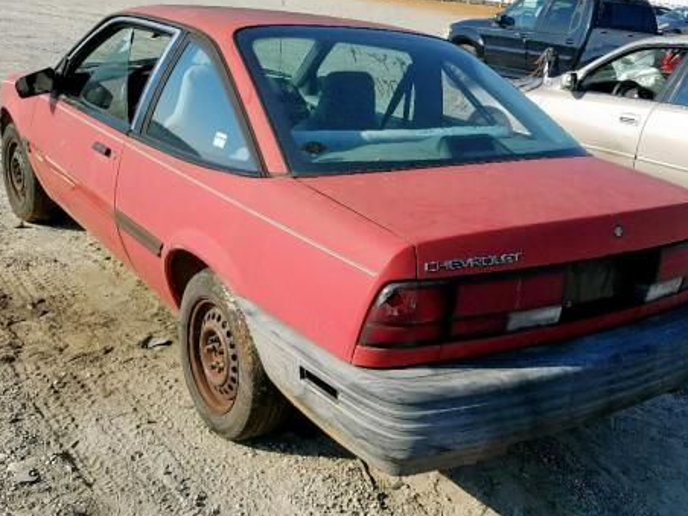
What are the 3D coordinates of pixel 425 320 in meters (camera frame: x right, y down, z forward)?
(0.24, 0.18, 2.35)

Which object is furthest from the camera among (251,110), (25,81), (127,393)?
(25,81)

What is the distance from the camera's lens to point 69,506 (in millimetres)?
2803

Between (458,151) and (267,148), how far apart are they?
789mm

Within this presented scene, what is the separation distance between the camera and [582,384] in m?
2.55

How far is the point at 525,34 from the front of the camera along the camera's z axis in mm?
12489

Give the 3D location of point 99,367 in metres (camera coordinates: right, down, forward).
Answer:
(-1.12, 0.50, 3.75)

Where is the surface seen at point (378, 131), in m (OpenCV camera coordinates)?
(0.14, -0.50, 3.18)

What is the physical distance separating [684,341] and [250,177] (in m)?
1.65

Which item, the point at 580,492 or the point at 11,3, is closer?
the point at 580,492

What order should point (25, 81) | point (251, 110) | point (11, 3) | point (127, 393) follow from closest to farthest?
point (251, 110), point (127, 393), point (25, 81), point (11, 3)

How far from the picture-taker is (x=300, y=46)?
357cm

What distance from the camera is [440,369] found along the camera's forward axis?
241 cm

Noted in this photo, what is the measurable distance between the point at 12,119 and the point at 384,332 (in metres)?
3.83

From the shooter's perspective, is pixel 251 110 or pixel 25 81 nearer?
pixel 251 110

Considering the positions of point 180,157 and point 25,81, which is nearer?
point 180,157

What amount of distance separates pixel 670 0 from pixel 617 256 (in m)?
39.1

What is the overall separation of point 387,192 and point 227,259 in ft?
2.09

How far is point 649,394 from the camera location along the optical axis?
9.16 feet

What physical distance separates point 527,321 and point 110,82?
267cm

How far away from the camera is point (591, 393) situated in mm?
2585

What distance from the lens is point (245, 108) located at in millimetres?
3009

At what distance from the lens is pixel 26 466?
118 inches
